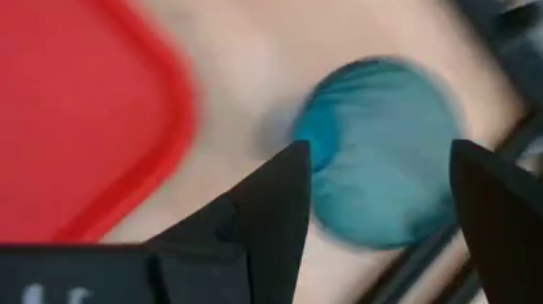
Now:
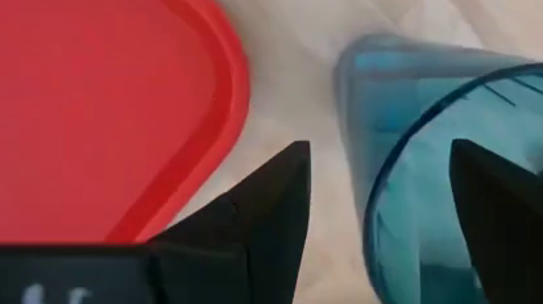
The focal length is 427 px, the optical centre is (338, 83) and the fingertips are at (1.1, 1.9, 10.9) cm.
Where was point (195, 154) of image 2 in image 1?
[140, 175]
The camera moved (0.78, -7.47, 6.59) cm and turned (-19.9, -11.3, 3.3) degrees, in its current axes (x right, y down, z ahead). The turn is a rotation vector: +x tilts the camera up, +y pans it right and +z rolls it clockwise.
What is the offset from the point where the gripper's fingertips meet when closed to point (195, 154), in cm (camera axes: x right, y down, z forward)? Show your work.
Match in image 1: (140, 175)
Lens distortion: small
With the camera's turn undone = (140, 175) rotated by (19.9, 11.3, -3.3) degrees = (239, 32)
Shift in y = 32 - 154 = -122 px
Pixels from centre = 32 - 83 = -51 px
Depth = (focal length · move down - pixels from centre · move ahead) / shift = (427 · (-7.47) - (-51) · 6.59) / (-122) = (-3189.69 - (-336.09)) / (-122) = -2853.6 / (-122) = 23.4 cm
Right of the camera = (x - centre x) · depth / focal length = (195 - 338) · 23.4 / 427 = -7.8 cm
Down from the camera = (y - centre y) · depth / focal length = (154 - 83) · 23.4 / 427 = 3.9 cm
From the fingertips = (right, down, depth) - fingertips = (-7.8, 3.9, 23.4) - (1.1, 1.9, 10.9) = (-8.9, 2.0, 12.5) cm
Would the fingertips close on that exact spot? no
